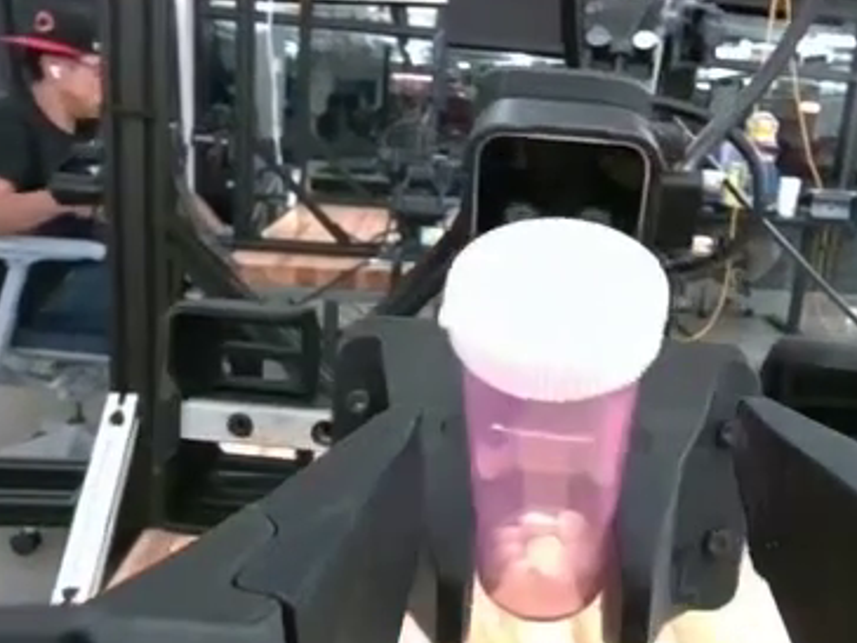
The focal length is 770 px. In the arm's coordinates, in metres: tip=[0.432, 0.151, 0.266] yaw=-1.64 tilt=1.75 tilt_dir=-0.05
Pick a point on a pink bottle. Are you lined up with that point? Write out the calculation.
Pink bottle: at (556, 293)
Where the gripper would land if it went straight down: (589, 511)
Offset right in the image ≈ -0.009 m
Offset up in the image ≈ -0.019 m (as if seen from straight overhead; perspective puts the point's pixel above the landing spot)
Image right, in the arm's axes = (cos(yaw), sin(yaw)) = (cos(-1.64), sin(-1.64)) = (-0.069, -0.998)
Image up, in the arm's axes = (-sin(yaw), cos(yaw)) = (0.998, -0.069)
Move = offset right × image right + offset up × image up = -0.009 × (-0.069, -0.998) + (-0.019) × (0.998, -0.069) = (-0.018, 0.010) m
Goal = tip + move = (0.432, 0.151) + (-0.018, 0.010) = (0.414, 0.161) m
Distance to move = √((-0.018)² + 0.010²) = 0.021 m
Lined up (within 0.02 m)? 0.021 ≥ 0.02, so no
